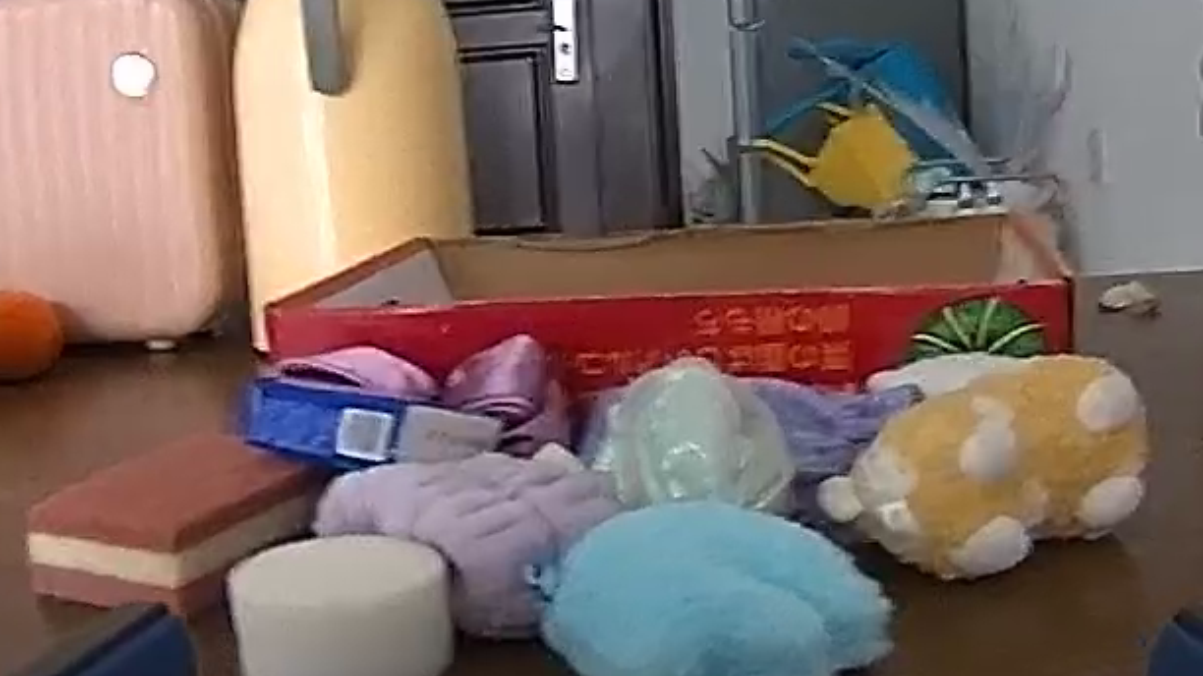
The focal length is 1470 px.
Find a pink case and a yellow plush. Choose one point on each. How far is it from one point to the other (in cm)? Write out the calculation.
Pink case: pixel (36, 126), depth ≈ 84.1 cm
Yellow plush: pixel (1029, 454), depth ≈ 42.8 cm
Offset in the image plane ≈ 52.2 cm
Depth offset = 84.1 − 42.8 = 41.3 cm
Straight-line distance = √(offset in the image plane² + depth offset²) = √(52.2² + 41.3²) = 66.6 cm
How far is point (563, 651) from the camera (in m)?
0.361
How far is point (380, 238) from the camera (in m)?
0.815
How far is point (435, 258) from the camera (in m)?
0.786
